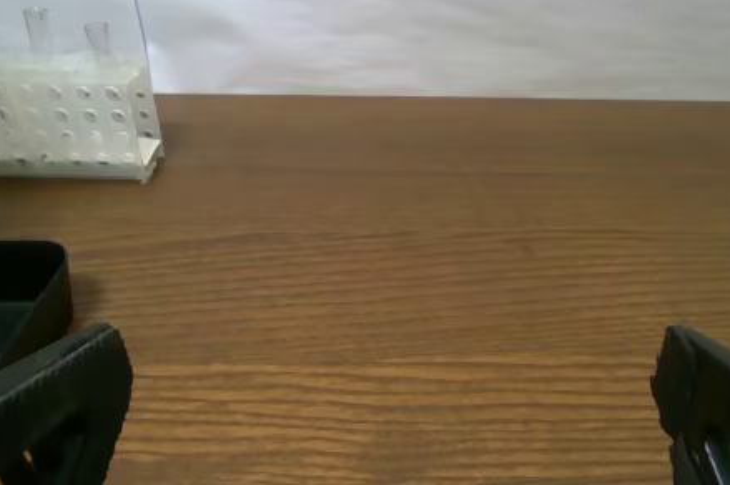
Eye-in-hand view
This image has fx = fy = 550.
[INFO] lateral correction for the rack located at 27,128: left by 31 cm
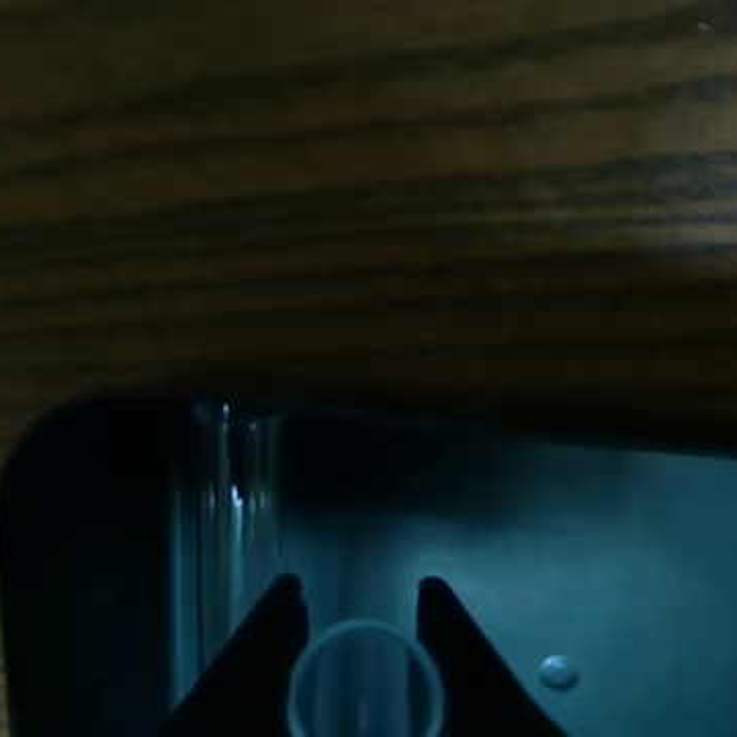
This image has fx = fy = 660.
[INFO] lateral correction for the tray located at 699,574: right by 7 cm
